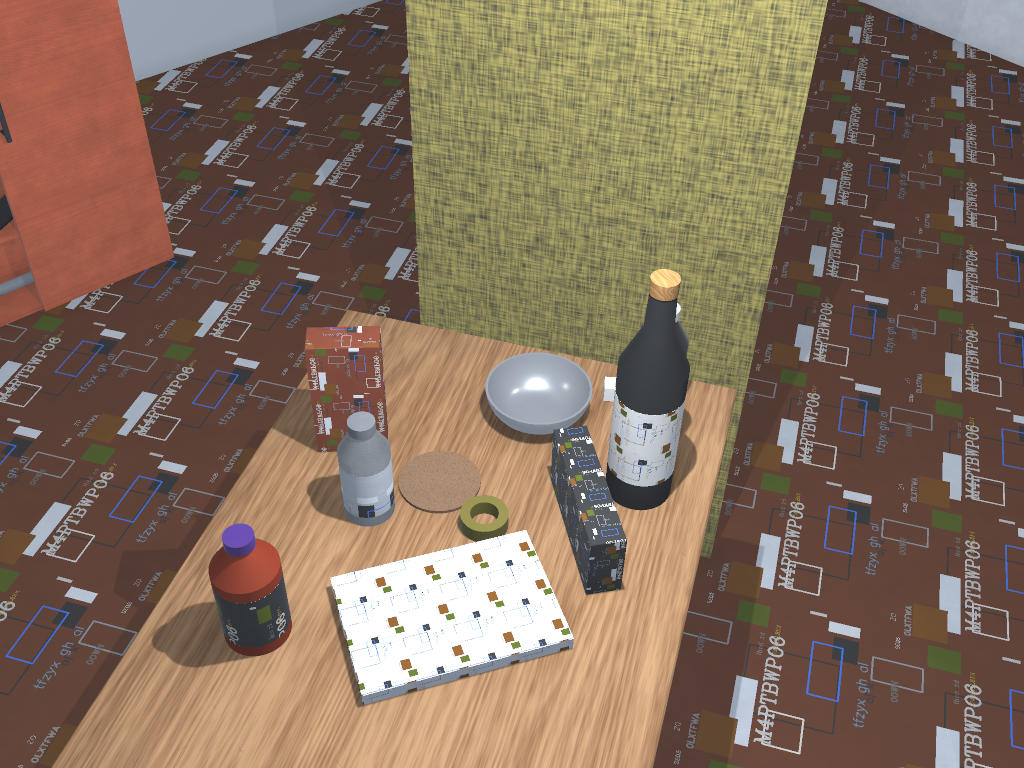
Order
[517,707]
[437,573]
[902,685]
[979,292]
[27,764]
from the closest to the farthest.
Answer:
[517,707], [437,573], [27,764], [902,685], [979,292]

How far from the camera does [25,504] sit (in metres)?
2.197

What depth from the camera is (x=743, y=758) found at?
182.9 cm

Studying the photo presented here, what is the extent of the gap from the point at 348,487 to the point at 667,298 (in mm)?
402

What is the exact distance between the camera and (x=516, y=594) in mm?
1196

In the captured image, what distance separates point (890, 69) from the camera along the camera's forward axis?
3.585 m

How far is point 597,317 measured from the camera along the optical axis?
1.834m

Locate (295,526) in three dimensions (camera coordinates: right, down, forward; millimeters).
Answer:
(-241, 159, 1280)

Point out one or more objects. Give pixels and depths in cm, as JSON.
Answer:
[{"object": "bottle", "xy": [366, 472], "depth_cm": 122.3}]

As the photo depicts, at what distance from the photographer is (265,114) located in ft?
10.860

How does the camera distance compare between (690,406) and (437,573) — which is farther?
(690,406)

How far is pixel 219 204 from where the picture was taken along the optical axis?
2964 mm

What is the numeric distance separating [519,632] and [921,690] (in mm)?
1058

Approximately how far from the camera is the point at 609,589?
1.218 metres

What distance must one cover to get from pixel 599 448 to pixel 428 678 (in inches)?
15.02

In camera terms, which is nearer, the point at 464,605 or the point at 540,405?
the point at 464,605

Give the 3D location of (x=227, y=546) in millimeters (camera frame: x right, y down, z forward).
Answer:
(-265, 152, 1071)

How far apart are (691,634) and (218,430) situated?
1038mm
